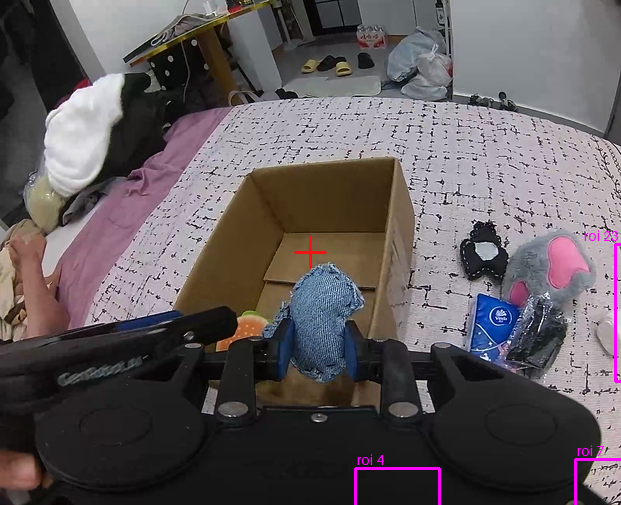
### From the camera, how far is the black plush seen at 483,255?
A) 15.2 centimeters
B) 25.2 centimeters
B) 25.2 centimeters

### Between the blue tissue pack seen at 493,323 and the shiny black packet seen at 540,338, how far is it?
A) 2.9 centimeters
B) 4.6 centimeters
B) 4.6 centimeters

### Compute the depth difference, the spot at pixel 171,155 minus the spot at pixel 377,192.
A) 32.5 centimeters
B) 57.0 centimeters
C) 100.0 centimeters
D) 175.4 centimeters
A) 32.5 centimeters

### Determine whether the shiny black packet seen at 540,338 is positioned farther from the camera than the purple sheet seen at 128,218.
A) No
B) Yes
A) No

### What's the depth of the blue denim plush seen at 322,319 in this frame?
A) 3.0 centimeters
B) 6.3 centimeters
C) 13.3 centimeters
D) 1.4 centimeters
C) 13.3 centimeters

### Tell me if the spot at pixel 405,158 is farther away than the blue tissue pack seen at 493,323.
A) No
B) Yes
B) Yes

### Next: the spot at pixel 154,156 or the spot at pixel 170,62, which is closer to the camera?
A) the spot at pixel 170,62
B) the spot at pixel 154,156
B) the spot at pixel 154,156

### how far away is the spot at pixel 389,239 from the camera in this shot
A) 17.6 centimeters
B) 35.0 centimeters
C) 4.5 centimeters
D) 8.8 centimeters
A) 17.6 centimeters

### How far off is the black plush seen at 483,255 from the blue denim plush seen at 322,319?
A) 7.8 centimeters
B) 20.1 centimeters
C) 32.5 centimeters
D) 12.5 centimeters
B) 20.1 centimeters

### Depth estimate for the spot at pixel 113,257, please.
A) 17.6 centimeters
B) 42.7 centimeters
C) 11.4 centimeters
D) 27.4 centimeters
B) 42.7 centimeters

